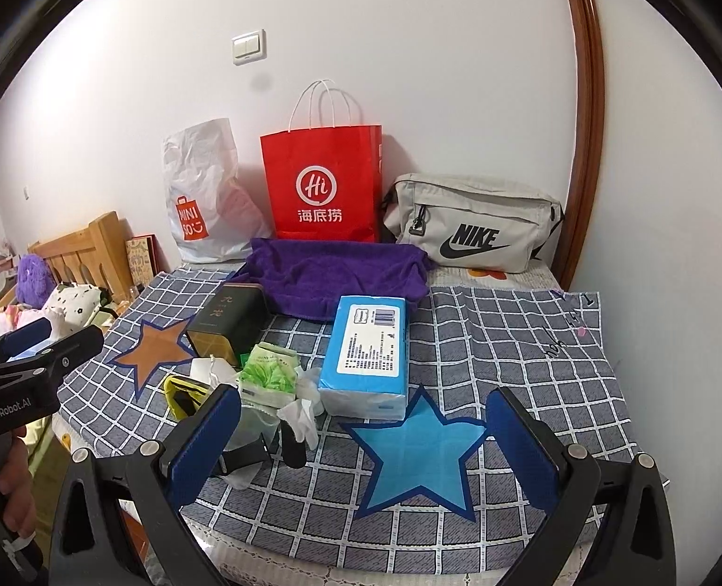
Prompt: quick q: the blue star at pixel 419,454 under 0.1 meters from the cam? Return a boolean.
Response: false

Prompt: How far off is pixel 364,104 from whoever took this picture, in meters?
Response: 0.543 meters

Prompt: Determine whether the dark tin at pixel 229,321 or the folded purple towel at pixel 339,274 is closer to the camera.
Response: the dark tin

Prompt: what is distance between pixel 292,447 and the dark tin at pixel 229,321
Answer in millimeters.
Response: 208 millimeters

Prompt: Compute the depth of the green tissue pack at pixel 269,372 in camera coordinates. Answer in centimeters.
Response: 25.5 centimeters

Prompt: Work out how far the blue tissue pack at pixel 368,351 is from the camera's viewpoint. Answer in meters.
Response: 0.310 meters

